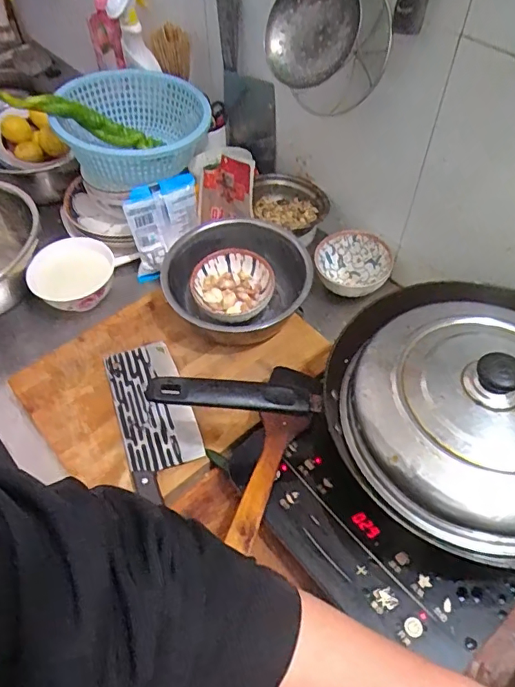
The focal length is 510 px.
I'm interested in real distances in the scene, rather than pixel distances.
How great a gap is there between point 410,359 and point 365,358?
1.87 inches

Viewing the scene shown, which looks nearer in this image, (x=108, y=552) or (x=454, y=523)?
(x=108, y=552)

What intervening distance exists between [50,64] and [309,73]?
0.772 metres

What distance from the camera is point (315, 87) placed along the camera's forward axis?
0.570 meters

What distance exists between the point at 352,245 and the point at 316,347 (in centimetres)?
20.4

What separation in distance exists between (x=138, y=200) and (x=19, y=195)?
209 mm

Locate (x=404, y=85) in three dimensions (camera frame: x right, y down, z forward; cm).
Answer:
(17.0, -29.8, 59.0)

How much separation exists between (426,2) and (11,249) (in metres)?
0.701

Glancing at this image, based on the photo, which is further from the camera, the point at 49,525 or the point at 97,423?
the point at 97,423

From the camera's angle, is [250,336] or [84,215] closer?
[250,336]

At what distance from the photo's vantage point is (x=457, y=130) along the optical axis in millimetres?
609

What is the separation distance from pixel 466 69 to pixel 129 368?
54.1 centimetres

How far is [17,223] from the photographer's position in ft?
2.707

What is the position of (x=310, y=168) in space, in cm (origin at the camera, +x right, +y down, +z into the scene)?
(8.4, -27.8, 81.5)

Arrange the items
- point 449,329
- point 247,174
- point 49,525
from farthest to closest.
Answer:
1. point 247,174
2. point 449,329
3. point 49,525

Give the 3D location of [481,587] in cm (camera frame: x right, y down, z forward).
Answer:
(21.6, 23.5, 49.3)

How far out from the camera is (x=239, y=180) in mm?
738

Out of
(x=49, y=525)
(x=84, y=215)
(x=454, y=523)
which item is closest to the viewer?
(x=49, y=525)

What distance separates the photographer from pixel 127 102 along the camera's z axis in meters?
0.836

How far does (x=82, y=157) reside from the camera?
0.790m

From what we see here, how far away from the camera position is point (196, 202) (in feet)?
2.607

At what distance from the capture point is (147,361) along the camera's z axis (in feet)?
2.374

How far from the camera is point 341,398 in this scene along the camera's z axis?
54.3 cm
